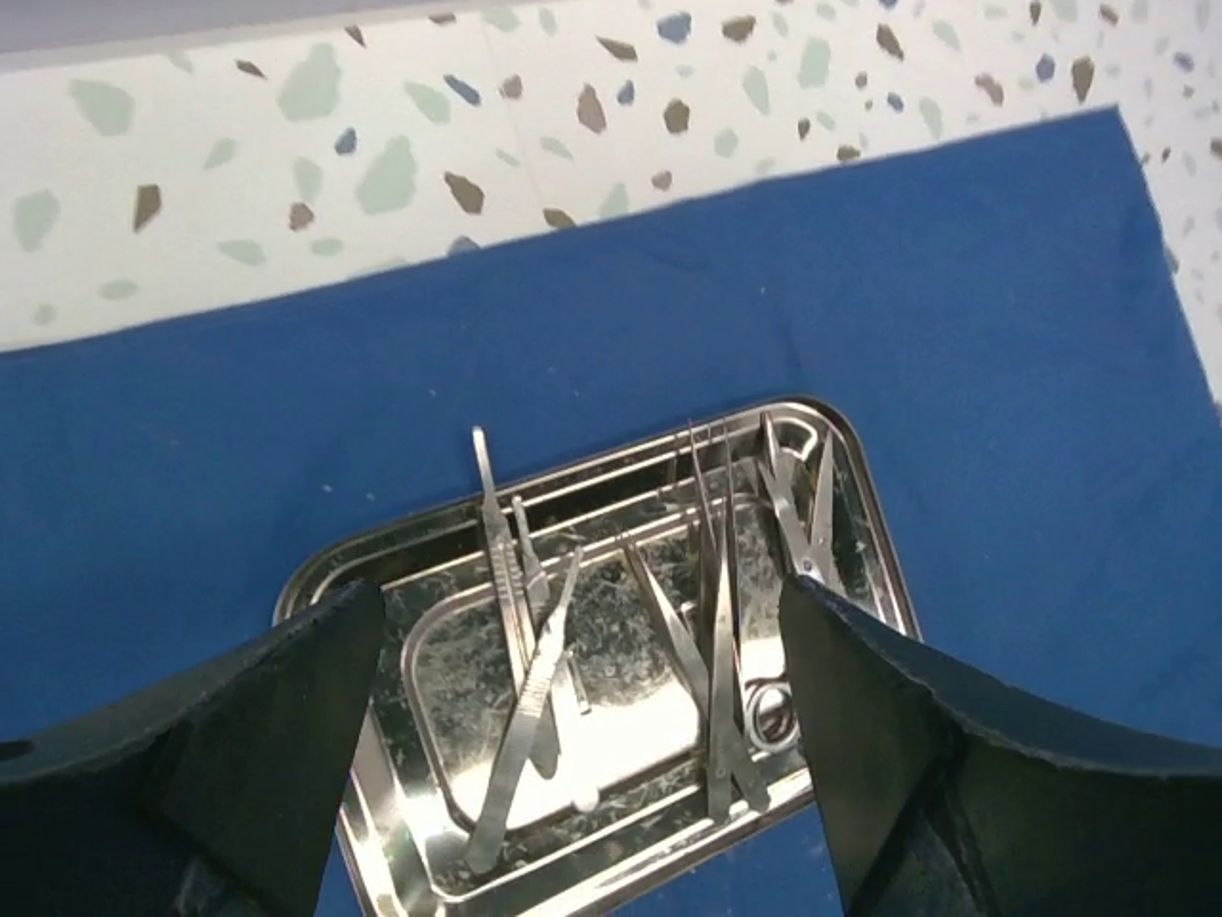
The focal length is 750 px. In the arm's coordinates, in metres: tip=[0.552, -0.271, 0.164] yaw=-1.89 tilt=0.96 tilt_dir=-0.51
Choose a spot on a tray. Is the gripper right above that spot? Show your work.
Tray: pixel (443, 686)
Going straight down, the gripper lands at: (500, 563)
Error right in the picture: about -0.020 m
Error up in the picture: about -0.045 m
Picture right, in the arm's axes = (cos(yaw), sin(yaw)) = (cos(-1.89), sin(-1.89)) = (-0.314, -0.949)
Picture up, in the arm's axes = (-sin(yaw), cos(yaw)) = (0.949, -0.314)
Move = error right * picture right + error up * picture up = -0.020 * (-0.314, -0.949) + (-0.045) * (0.949, -0.314) = (-0.036, 0.033) m
Target = tip + move = (0.552, -0.271) + (-0.036, 0.033) = (0.516, -0.238) m
Length of the move = sqrt((-0.036)^2 + 0.033^2) = 0.049 m
Lined up (within 0.02 m)? 0.049 >= 0.02, so no
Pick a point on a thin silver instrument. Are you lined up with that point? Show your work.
Thin silver instrument: pixel (520, 736)
Going straight down, the gripper lands at: (500, 563)
Error right in the picture: about 0.009 m
Error up in the picture: about -0.065 m
Picture right, in the arm's axes = (cos(yaw), sin(yaw)) = (cos(-1.89), sin(-1.89)) = (-0.314, -0.949)
Picture up, in the arm's axes = (-sin(yaw), cos(yaw)) = (0.949, -0.314)
Move = error right * picture right + error up * picture up = 0.009 * (-0.314, -0.949) + (-0.065) * (0.949, -0.314) = (-0.065, 0.012) m
Target = tip + move = (0.552, -0.271) + (-0.065, 0.012) = (0.487, -0.259) m
Length of the move = sqrt((-0.065)^2 + 0.012^2) = 0.066 m
Lined up (within 0.02 m)? 0.066 >= 0.02, so no
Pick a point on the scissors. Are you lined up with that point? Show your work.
Scissors: pixel (808, 543)
Going straight down, the gripper lands at: (500, 563)
Error right in the picture: about 0.133 m
Error up in the picture: about 0.007 m
Picture right, in the arm's axes = (cos(yaw), sin(yaw)) = (cos(-1.89), sin(-1.89)) = (-0.314, -0.949)
Picture up, in the arm's axes = (-sin(yaw), cos(yaw)) = (0.949, -0.314)
Move = error right * picture right + error up * picture up = 0.133 * (-0.314, -0.949) + 0.007 * (0.949, -0.314) = (-0.035, -0.128) m
Target = tip + move = (0.552, -0.271) + (-0.035, -0.128) = (0.517, -0.399) m
Length of the move = sqrt((-0.035)^2 + (-0.128)^2) = 0.133 m
Lined up (within 0.02 m)? 0.133 >= 0.02, so no
